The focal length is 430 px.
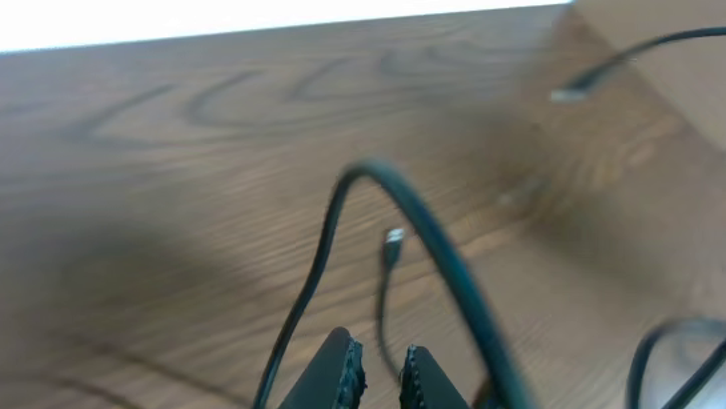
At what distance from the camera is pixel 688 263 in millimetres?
518

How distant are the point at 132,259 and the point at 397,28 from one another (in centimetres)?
45.1

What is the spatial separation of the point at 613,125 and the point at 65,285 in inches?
27.77

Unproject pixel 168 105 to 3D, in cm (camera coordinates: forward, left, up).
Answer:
(39.9, 17.5, 8.9)

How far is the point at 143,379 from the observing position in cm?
27.3

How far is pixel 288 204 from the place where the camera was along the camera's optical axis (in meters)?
0.380

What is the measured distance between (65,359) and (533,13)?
83.6cm

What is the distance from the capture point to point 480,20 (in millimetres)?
691

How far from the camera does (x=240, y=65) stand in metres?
0.456

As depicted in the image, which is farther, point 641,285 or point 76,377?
point 641,285

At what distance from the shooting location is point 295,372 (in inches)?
11.95

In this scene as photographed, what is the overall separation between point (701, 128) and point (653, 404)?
596mm

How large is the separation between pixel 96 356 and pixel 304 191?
0.197 meters

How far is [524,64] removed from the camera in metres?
0.659

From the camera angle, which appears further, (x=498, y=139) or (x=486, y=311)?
(x=498, y=139)

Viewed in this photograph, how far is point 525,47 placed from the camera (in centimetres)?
69.3

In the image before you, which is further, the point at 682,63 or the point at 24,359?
the point at 682,63

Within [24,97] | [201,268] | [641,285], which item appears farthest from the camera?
[641,285]

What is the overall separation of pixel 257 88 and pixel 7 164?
0.214m

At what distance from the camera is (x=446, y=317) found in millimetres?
366

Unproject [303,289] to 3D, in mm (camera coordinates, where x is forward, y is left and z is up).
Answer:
(340, 46, -67)

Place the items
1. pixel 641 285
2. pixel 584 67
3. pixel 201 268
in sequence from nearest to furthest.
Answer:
pixel 201 268
pixel 641 285
pixel 584 67

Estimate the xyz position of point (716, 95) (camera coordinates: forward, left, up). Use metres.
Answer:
(0.718, -0.613, 0.190)
